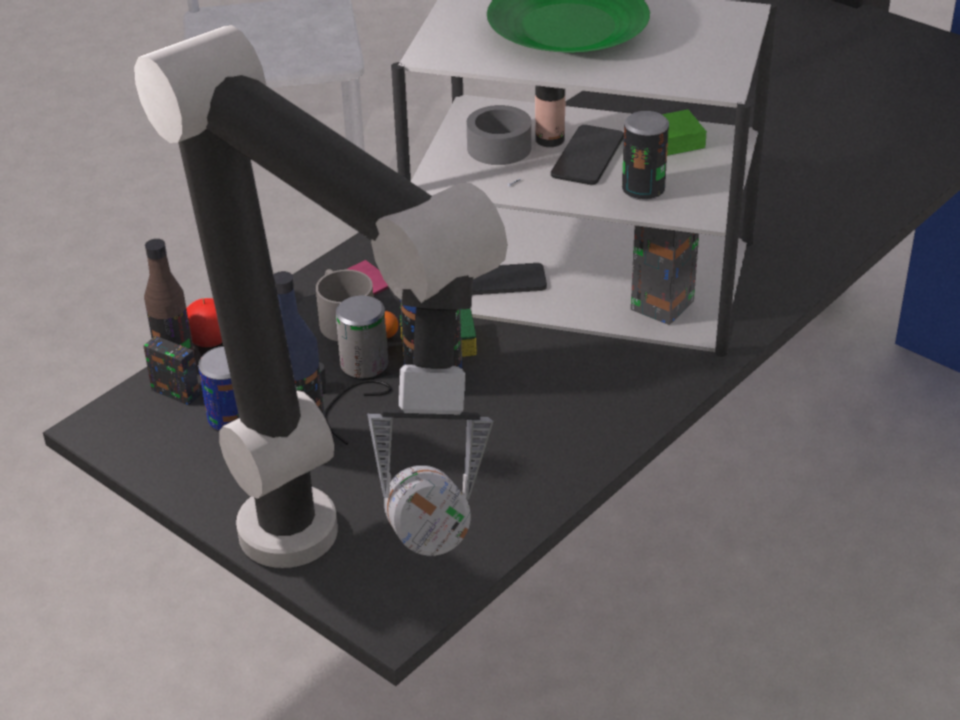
closest between the phone at (x=587, y=154) and the jar at (x=427, y=510)	The jar.
shallower of pixel (x=737, y=13) and pixel (x=166, y=88)	Pixel (x=166, y=88).
the can at (x=645, y=155) camera range	2.43 metres.
farther object (pixel (x=736, y=397) | pixel (x=723, y=320))	Pixel (x=736, y=397).
